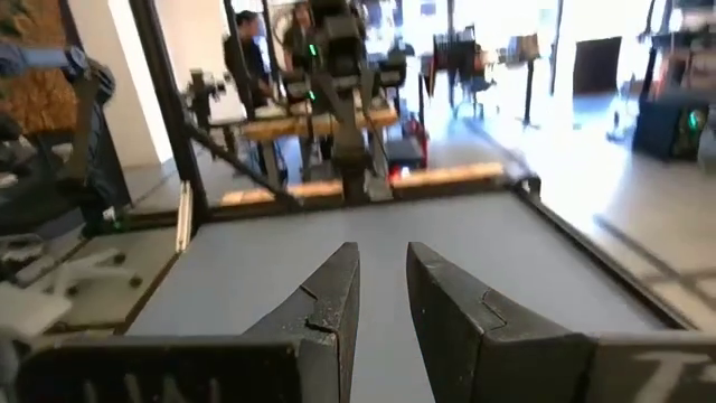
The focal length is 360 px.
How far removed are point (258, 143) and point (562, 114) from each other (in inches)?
135.11

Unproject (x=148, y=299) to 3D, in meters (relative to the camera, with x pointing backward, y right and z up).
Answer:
(-0.606, -0.353, -0.165)

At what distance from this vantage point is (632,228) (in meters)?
1.96

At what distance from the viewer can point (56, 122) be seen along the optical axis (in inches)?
90.95

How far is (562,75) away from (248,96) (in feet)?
11.21

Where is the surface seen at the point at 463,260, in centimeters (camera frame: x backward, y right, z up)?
(-57.8, 16.8, -9.4)

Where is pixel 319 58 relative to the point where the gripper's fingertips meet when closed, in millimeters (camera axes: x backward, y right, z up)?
(-397, -65, 217)

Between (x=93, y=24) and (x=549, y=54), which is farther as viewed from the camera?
(x=549, y=54)

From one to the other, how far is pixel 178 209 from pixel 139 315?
0.39 meters

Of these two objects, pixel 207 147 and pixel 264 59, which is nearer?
pixel 207 147

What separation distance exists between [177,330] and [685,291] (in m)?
1.92

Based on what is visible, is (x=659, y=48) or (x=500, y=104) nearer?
(x=659, y=48)

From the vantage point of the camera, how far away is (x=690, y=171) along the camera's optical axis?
8.225ft

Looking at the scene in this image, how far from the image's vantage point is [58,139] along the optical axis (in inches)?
90.40

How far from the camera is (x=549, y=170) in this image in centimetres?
272.9

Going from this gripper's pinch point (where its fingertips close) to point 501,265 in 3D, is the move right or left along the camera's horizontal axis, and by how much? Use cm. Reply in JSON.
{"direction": "right", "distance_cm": 20.9}

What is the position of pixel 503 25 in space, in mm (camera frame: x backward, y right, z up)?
(-3827, 1551, 1869)

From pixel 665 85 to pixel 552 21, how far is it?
1.33 metres

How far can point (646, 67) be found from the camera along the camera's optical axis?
10.710ft

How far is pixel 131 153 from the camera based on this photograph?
3499mm

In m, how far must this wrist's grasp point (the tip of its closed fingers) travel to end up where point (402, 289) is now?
0.43

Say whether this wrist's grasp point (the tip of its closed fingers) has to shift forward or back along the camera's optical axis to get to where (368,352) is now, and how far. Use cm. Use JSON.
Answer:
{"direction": "forward", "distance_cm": 32.3}

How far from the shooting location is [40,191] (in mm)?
2054

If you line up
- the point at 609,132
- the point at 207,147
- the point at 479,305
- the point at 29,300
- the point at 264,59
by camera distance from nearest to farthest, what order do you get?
1. the point at 479,305
2. the point at 29,300
3. the point at 207,147
4. the point at 264,59
5. the point at 609,132

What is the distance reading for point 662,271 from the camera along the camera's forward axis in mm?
1625

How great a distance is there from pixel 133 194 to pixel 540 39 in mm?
4041

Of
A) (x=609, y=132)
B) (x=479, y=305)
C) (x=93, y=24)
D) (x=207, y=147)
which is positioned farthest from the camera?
(x=609, y=132)
